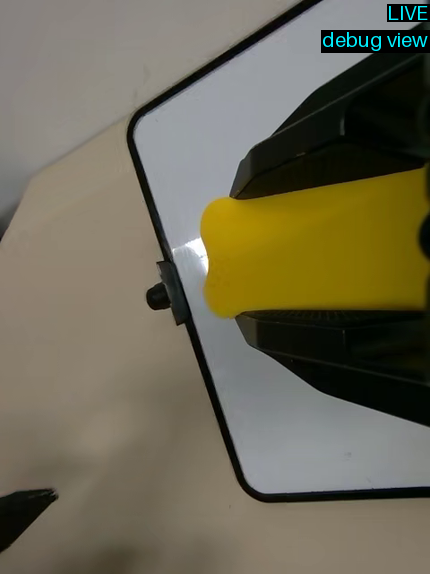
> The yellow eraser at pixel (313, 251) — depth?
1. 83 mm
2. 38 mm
1
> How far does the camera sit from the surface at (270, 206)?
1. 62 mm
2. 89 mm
2
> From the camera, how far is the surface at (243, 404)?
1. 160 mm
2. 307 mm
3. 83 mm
1
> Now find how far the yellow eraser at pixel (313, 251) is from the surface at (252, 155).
26 mm
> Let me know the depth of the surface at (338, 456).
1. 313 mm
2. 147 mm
2
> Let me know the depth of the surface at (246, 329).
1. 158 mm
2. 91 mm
2
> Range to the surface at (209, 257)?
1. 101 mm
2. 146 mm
1
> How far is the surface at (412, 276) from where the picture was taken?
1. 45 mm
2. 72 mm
2
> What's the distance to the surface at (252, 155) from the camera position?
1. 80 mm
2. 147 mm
1
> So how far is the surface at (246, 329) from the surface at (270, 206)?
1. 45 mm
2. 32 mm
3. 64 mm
2
